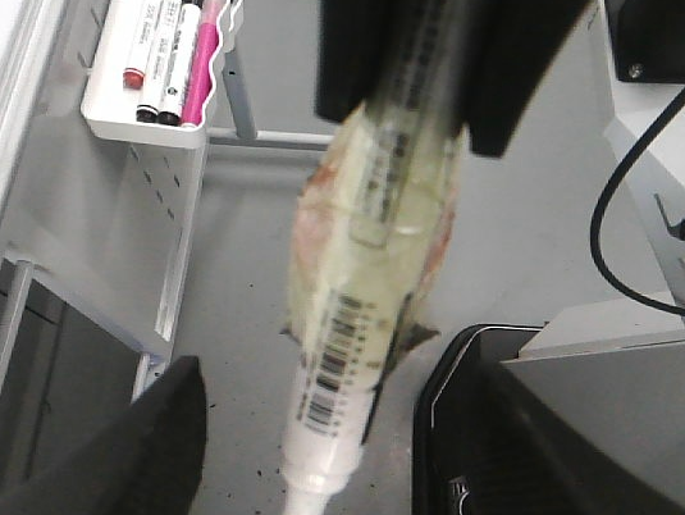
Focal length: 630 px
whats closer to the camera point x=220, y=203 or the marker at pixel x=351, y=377 Closer: the marker at pixel x=351, y=377
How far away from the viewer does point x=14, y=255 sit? Somewhere near 35.4 cm.
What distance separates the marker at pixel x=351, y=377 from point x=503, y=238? Estimated: 112.2 cm.
